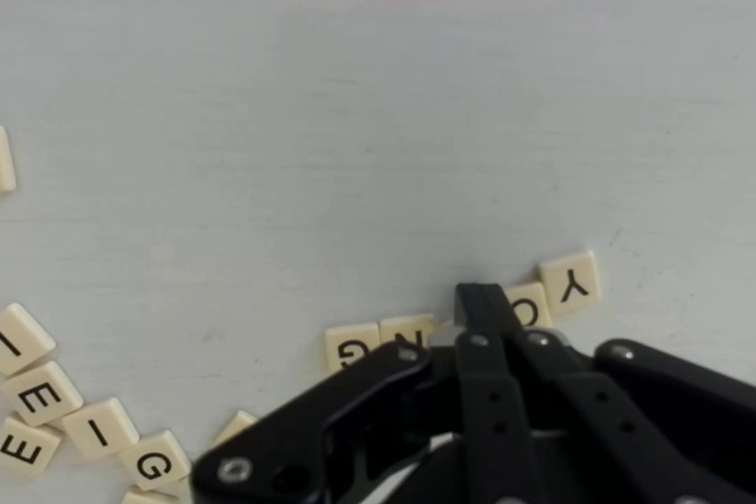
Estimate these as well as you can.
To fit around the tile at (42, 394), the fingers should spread 2.1 cm.
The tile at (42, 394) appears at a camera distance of 17.0 cm.
